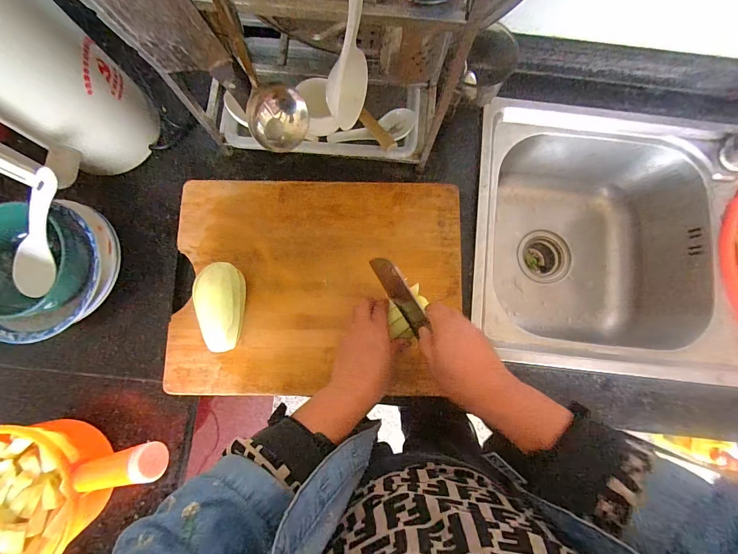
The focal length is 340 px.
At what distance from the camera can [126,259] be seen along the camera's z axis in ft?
1.591

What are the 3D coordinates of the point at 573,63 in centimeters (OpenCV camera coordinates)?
(31.8, -33.2, 52.8)

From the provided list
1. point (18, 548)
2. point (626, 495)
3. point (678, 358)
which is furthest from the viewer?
point (678, 358)

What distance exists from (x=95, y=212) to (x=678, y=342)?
2.954 feet

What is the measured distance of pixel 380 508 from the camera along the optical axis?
0.847 ft

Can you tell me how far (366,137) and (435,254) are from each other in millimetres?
197

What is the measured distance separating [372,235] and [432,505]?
32.6 cm

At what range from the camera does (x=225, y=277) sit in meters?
0.415

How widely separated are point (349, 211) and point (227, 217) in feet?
0.570

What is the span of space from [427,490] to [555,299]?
54.5cm

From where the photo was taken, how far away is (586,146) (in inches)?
24.92

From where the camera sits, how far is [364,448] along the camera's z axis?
1.146 feet

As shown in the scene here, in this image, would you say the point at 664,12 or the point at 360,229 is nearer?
the point at 360,229

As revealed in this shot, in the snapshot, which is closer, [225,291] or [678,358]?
[225,291]

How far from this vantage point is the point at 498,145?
545 mm

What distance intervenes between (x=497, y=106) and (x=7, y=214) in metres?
0.689

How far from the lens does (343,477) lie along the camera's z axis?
0.280 metres

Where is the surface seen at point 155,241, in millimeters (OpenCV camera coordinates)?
(-320, -53, 508)

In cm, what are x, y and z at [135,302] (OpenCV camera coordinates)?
(-33.3, 3.6, 48.4)

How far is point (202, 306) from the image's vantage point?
1.336ft

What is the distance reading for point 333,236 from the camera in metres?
0.478

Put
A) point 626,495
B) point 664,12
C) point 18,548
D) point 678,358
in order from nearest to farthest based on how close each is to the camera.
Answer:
point 626,495
point 18,548
point 678,358
point 664,12

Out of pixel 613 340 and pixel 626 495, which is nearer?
pixel 626 495
